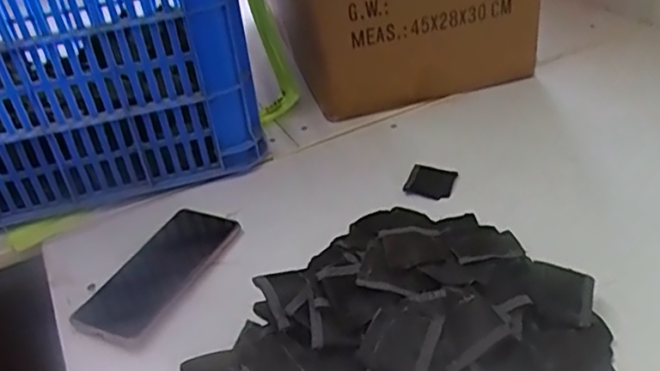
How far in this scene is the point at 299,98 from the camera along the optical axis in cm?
81.7

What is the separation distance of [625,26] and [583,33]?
0.215ft

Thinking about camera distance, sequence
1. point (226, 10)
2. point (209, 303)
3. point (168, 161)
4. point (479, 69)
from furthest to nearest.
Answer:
point (479, 69) > point (168, 161) > point (226, 10) > point (209, 303)

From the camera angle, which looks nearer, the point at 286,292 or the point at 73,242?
the point at 286,292

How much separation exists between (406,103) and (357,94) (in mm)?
72

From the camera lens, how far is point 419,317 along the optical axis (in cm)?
43.5

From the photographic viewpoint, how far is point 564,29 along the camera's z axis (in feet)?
3.074

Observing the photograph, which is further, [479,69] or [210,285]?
[479,69]

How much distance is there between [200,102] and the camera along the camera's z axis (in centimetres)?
66.0

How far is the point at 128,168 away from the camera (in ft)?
2.258

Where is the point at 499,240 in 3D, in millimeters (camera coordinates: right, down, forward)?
(139, 45, 508)

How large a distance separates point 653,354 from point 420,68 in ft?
1.441

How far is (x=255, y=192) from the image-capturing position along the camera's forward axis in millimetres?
693

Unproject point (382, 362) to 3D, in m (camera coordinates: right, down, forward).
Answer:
(0.036, 0.121, 0.423)

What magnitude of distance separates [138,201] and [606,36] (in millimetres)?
702

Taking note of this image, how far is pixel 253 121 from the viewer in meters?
0.701

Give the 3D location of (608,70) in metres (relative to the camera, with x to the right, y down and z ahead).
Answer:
(0.360, -0.149, 0.803)

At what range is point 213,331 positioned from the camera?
1.652ft

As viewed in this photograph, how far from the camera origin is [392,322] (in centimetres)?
43.6

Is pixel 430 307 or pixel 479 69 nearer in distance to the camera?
pixel 430 307

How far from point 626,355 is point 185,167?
1.565 feet

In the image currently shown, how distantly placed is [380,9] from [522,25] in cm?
19.1

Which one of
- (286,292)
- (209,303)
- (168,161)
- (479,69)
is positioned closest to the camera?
(286,292)
